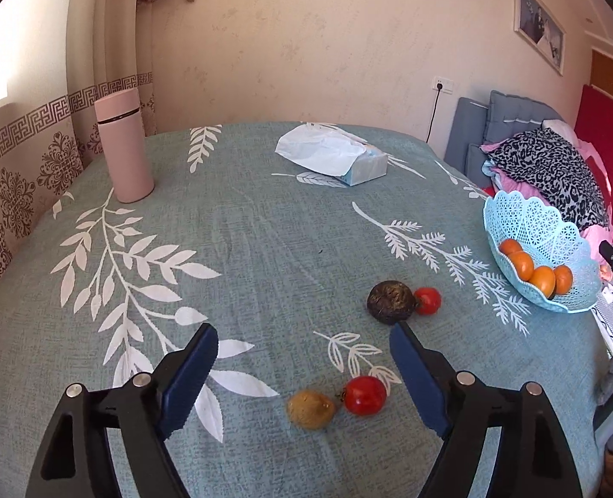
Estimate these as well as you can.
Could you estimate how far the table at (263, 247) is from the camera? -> 27.0 centimeters
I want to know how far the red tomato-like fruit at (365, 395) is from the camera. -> 14.4 centimeters
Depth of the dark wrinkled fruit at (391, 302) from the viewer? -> 20.4 centimeters
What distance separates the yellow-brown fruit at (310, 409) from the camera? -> 13.6 centimeters
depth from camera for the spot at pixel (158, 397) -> 6.0 centimeters
